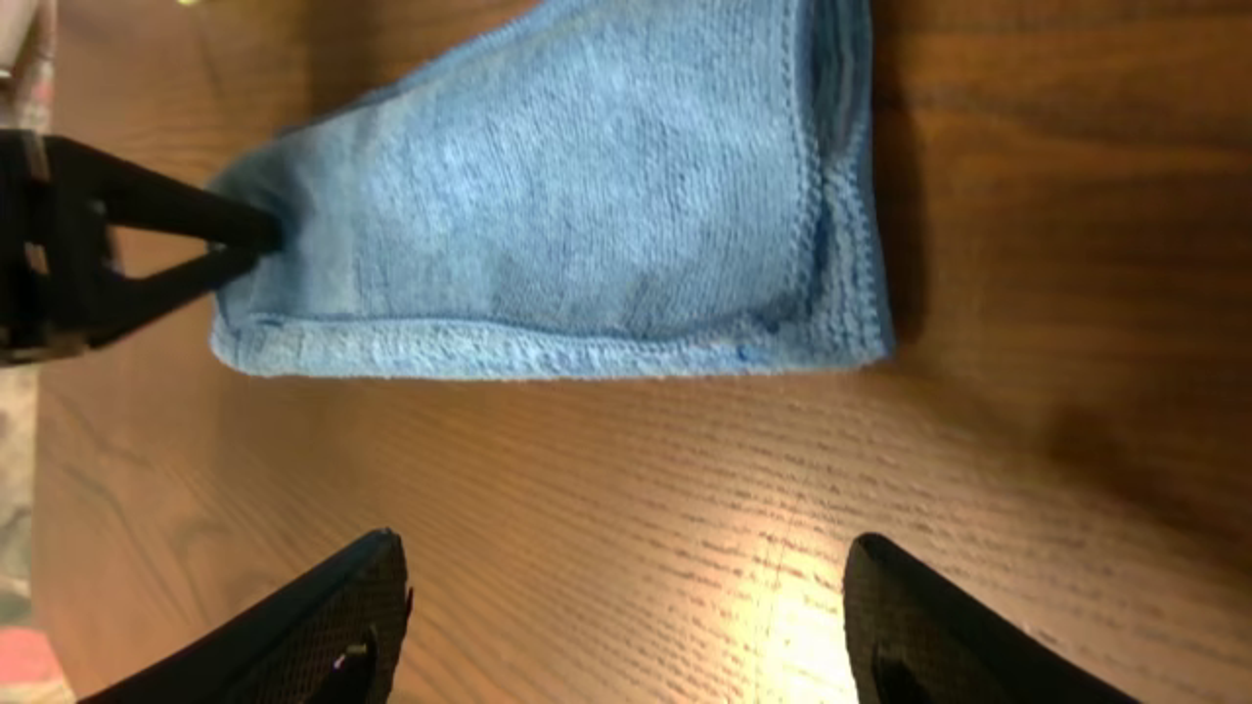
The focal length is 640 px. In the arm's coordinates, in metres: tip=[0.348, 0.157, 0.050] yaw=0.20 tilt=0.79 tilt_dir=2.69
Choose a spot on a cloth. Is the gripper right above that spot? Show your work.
Cloth: at (580, 208)
Where the gripper would land: (791, 509)
Gap right in the picture ≈ -0.051 m
Gap up in the picture ≈ 0.072 m
Picture right, in the arm's axes = (cos(yaw), sin(yaw)) = (cos(0.20), sin(0.20)) = (0.980, 0.199)
Picture up, in the arm's axes = (-sin(yaw), cos(yaw)) = (-0.199, 0.980)
Move = gap right * picture right + gap up * picture up = -0.051 * (0.980, 0.199) + 0.072 * (-0.199, 0.980) = (-0.064, 0.060) m
New position = tip + move = (0.348, 0.157) + (-0.064, 0.060) = (0.284, 0.217) m
Length of the move = sqrt((-0.064)^2 + 0.060^2) = 0.088 m
Lined up (within 0.02 m)? 0.088 >= 0.02, so no
